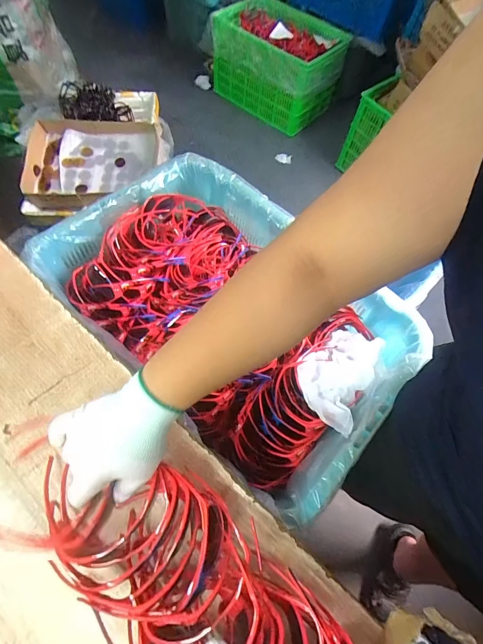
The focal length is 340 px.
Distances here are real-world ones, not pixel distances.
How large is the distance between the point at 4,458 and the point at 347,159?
7.192 ft

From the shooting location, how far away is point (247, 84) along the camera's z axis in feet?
6.727

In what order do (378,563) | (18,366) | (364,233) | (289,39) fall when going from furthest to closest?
(289,39)
(378,563)
(18,366)
(364,233)

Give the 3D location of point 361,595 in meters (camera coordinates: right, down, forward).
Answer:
(0.366, 0.835, 1.027)

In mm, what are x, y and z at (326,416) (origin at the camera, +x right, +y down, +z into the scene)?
(147, 163, 579)

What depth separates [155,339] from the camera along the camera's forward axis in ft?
2.051

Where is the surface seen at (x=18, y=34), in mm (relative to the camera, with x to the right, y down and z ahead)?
(-831, -1069, 1250)

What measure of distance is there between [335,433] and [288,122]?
2.166 meters

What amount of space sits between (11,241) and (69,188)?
0.891 feet

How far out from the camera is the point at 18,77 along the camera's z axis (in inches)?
53.14

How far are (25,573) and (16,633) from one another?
0.167ft

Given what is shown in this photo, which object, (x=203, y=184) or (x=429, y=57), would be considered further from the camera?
(x=429, y=57)

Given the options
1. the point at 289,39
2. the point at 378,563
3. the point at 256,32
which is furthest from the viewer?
the point at 289,39

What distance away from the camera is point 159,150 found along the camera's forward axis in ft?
4.034

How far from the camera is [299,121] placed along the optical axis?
2223 mm

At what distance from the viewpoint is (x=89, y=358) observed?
0.496m

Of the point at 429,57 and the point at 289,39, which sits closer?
the point at 429,57

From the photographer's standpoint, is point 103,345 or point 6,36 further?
point 6,36

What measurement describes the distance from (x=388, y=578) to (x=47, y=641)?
1013 mm

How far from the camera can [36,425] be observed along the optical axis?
0.439 meters

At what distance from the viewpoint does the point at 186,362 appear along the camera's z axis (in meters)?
0.317

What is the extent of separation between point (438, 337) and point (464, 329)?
0.365 metres

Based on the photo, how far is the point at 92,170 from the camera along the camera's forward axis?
1.107 m
